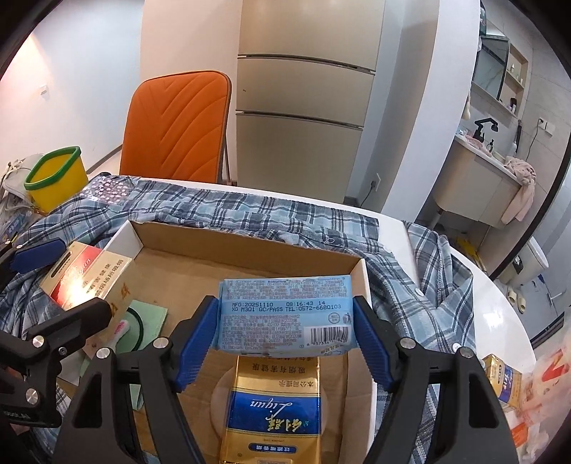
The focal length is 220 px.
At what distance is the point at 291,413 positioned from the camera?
0.097m

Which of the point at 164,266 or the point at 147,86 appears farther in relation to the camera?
the point at 147,86

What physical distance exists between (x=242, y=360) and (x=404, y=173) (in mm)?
1091

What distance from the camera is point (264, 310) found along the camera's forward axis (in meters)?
0.106

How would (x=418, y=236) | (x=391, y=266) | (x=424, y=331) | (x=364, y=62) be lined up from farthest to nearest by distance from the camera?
(x=364, y=62), (x=418, y=236), (x=391, y=266), (x=424, y=331)

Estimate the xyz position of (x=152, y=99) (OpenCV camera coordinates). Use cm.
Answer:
(-29.8, -31.9, 34.9)

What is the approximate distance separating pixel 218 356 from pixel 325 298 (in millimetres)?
106

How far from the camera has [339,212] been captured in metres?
0.306

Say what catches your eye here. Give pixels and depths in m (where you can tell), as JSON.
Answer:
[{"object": "blue wet-wipe pack", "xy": [286, 314], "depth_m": 0.104}, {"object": "white table", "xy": [500, 314]}]

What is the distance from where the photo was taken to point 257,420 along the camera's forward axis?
3.66 inches

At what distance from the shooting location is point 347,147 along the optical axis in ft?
2.693

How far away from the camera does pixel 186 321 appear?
0.289 ft

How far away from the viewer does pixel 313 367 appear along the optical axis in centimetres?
12.0

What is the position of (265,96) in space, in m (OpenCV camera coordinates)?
(-0.075, -0.557, 0.711)

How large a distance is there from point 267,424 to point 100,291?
4.84 inches

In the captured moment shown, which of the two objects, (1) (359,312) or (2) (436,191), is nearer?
(1) (359,312)

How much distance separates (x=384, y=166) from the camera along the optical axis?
1.102 m

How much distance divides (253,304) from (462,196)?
1.338 meters
